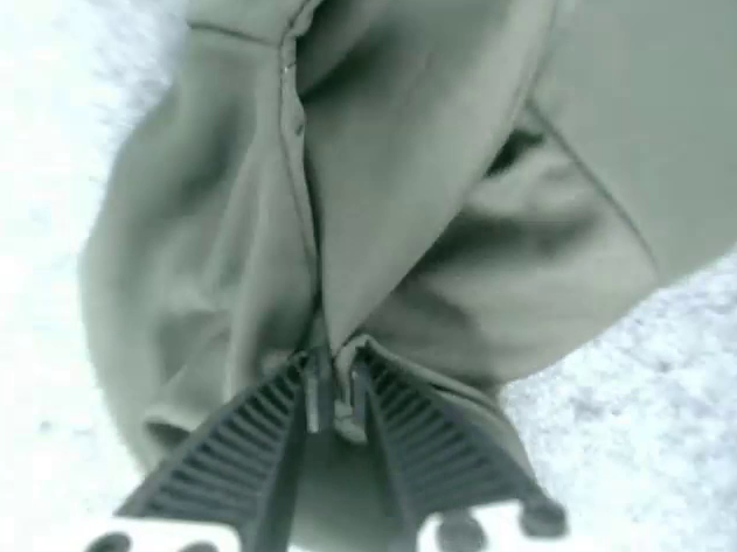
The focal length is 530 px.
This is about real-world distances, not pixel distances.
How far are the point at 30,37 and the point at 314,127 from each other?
98 mm

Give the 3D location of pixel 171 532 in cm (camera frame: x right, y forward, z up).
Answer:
(-2.6, 7.0, -3.4)

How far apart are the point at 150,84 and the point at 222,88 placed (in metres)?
0.031

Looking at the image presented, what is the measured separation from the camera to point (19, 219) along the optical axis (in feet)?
0.614

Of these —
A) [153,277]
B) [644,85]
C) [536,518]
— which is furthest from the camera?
[153,277]

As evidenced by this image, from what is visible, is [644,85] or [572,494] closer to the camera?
[644,85]

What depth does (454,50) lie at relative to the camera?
0.147 m

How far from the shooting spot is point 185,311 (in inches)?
6.84

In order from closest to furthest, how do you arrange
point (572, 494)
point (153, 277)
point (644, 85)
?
point (644, 85) → point (153, 277) → point (572, 494)

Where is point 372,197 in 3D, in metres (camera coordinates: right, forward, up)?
(0.001, 0.155, 0.023)

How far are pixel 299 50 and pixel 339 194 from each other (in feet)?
0.142

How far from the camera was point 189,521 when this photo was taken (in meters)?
0.076

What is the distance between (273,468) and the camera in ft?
0.291

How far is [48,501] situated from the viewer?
8.74 inches

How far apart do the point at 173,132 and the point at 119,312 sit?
63 mm

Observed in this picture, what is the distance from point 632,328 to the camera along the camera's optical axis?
0.627 feet

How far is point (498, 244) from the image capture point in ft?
0.535

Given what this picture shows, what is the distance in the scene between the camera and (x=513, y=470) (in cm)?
8.4

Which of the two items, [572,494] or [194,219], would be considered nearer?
[194,219]

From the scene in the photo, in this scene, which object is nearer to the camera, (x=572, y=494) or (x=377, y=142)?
(x=377, y=142)

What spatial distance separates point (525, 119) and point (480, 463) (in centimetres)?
10.8

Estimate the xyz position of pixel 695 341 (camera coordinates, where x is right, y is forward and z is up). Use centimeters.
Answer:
(11.8, 19.1, -2.4)

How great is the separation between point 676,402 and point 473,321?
0.303 feet
